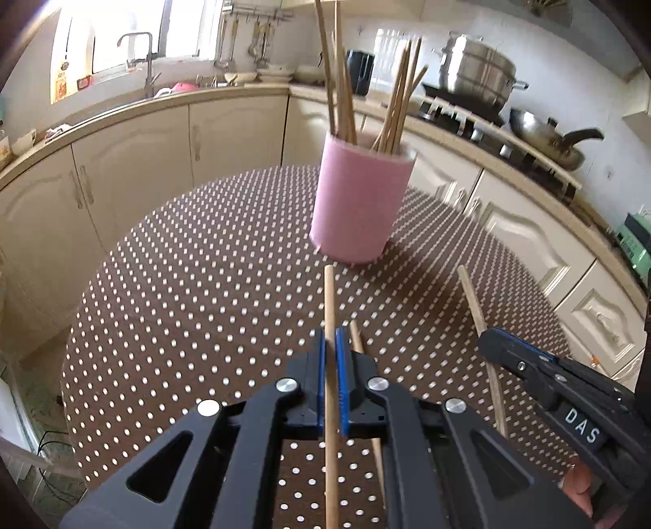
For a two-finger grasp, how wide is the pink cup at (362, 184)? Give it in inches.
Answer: 3.0 inches
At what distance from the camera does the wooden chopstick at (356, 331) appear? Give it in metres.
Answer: 0.191 metres
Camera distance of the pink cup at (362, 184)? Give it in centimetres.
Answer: 18.9 centimetres
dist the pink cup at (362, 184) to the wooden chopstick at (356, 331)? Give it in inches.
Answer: 4.6 inches
